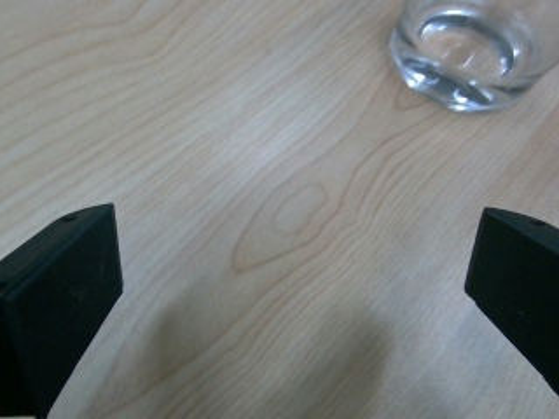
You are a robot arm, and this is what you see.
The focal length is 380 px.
**Does the point at <140, 395> or the point at <67, 154> sit farther from the camera?**
The point at <67, 154>

**Could you figure out which of the point at <159, 67> and the point at <476, 376> is farther away?**
The point at <159, 67>

**distance from camera to the point at <145, 224>?**
12.7cm

**Less than 30cm from the camera: is that where the point at <556, 154> is? Write 1 for yes and 0 for no.**
1

**need distance the point at <67, 154> to the point at <476, 376>**
15.6cm

**Distance of the point at <166, 233> from the lens?**
12.6cm

